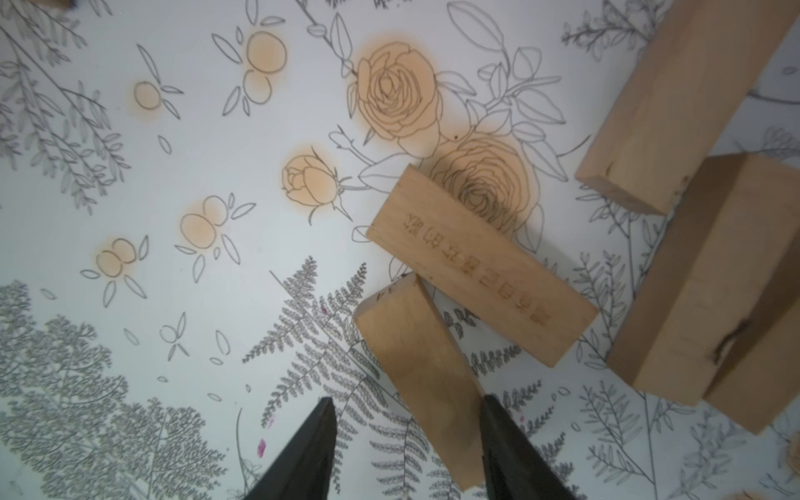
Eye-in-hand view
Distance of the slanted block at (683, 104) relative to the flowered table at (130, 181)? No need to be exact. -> roughly 180 mm
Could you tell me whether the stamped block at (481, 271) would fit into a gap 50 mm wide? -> Yep
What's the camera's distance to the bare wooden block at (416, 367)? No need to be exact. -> 96 mm, roughly.
